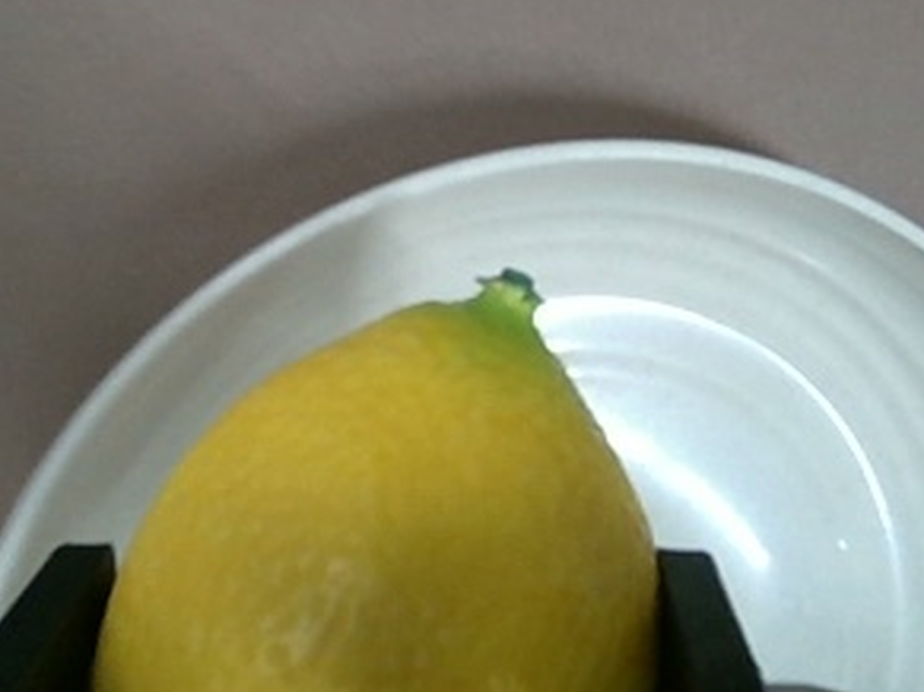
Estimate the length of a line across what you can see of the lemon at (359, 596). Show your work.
Real span ≈ 6.1 cm
Endpoints: (112, 596), (652, 596)
Span in pixels = 652 − 112 = 540 px
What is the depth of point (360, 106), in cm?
19.9
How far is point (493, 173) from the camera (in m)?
0.186
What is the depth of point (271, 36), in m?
0.195
